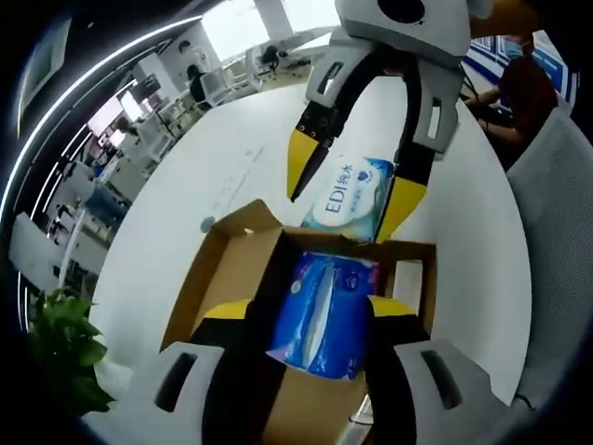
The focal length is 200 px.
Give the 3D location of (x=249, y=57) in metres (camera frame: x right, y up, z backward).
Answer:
(-0.560, 1.842, -1.601)

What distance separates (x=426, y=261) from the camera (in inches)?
6.15

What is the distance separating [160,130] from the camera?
193.0 centimetres

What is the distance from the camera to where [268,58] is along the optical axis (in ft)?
10.130

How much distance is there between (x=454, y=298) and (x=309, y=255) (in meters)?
0.196

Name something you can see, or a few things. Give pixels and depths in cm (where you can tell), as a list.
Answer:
- mesh chair (558, 213)
- potted plant (59, 353)
- open cardboard shoe box (227, 273): 25.8 cm
- white socket strip (231, 189): 41.4 cm
- blue soft pack (320, 315): 17.1 cm

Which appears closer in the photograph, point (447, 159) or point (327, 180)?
point (327, 180)

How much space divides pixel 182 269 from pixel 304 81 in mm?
3460

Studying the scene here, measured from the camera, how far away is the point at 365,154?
34.7 centimetres

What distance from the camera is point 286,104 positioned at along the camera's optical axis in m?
0.588

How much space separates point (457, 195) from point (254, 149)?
0.462m

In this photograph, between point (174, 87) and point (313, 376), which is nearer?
point (313, 376)

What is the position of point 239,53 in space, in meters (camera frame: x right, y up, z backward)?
(-1.537, 4.260, -3.504)

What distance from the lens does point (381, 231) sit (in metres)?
0.118

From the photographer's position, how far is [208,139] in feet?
2.091

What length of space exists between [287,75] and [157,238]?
4123 millimetres

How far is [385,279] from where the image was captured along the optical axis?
0.641ft

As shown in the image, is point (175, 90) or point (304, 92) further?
point (175, 90)
